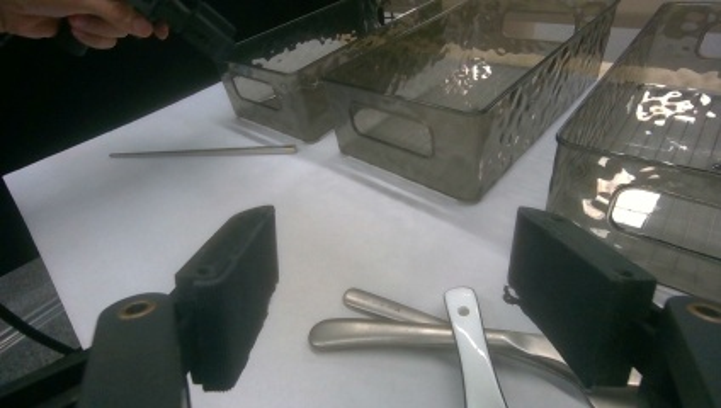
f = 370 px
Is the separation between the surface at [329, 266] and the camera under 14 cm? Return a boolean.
False
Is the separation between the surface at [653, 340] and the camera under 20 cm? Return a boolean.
True
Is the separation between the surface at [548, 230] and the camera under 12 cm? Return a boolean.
True
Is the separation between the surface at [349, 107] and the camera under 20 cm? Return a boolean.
False
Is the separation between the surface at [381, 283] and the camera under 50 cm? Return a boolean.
True
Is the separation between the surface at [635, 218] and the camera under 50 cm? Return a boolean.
True
